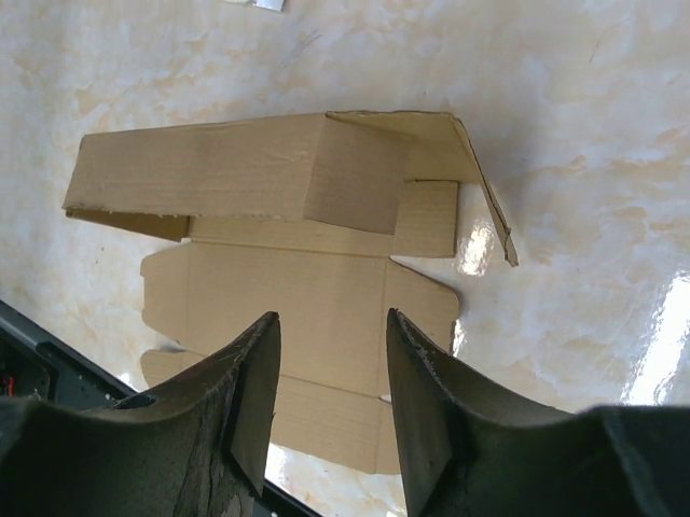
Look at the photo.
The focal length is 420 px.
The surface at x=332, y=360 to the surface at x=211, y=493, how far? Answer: 0.219 m
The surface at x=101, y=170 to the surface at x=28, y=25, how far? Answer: 0.342 m
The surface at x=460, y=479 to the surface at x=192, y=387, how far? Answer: 0.051 m
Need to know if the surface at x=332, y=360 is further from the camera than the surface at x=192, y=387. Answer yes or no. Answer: Yes
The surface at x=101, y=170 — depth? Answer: 0.244 m
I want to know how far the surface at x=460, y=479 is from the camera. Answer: 0.063 m
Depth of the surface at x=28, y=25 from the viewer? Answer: 0.444 m
